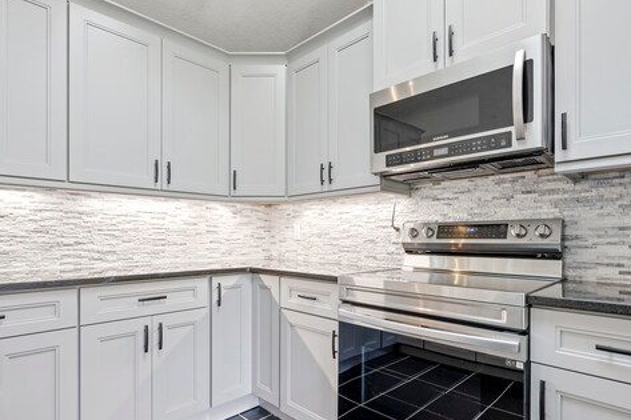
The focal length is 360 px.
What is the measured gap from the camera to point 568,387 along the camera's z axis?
111 centimetres

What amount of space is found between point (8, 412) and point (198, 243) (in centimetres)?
150

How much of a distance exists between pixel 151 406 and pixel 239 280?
87 cm

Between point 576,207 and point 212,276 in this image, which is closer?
point 576,207

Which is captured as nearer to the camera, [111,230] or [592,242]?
[592,242]

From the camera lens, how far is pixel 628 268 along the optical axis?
4.71ft

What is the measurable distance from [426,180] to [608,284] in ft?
3.24

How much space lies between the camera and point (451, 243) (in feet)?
6.30

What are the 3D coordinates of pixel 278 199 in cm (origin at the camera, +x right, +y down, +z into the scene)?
(-28, -7, 272)

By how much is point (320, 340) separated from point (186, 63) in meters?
2.06

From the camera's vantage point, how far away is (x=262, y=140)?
2.78 meters

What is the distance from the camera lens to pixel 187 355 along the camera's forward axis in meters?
2.13

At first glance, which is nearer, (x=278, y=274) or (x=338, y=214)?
(x=278, y=274)

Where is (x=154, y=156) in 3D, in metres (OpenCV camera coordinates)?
(-1.04, -0.34, 2.38)

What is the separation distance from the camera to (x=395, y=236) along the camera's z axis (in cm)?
227

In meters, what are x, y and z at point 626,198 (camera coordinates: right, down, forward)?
(1.28, -0.05, 1.47)

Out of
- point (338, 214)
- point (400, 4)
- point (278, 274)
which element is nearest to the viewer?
point (400, 4)

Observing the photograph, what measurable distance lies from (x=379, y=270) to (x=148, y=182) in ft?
5.13

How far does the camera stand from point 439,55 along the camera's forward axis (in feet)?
5.66

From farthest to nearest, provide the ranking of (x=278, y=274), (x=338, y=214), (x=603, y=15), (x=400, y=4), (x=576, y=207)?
(x=338, y=214) > (x=278, y=274) > (x=400, y=4) > (x=576, y=207) > (x=603, y=15)

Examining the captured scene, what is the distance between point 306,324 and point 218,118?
164 centimetres

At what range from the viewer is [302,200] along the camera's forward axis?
278cm

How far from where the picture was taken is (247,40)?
267 centimetres
